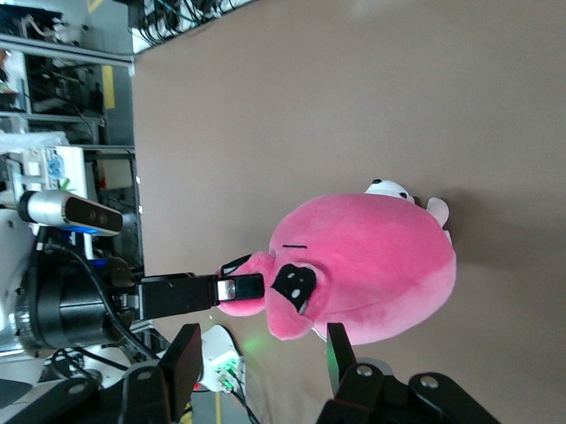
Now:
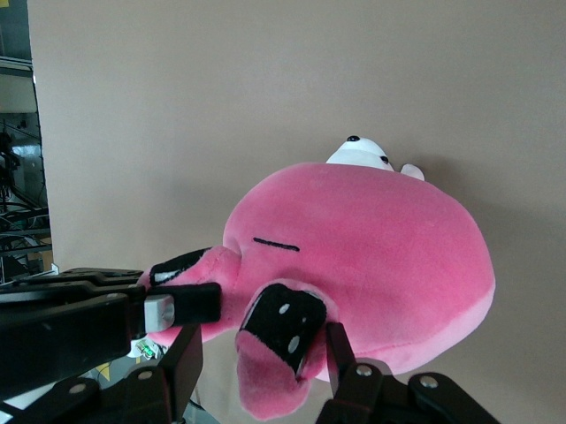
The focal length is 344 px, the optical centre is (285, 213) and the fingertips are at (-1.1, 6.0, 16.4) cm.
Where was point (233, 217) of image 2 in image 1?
[273, 236]
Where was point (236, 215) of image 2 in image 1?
[274, 234]
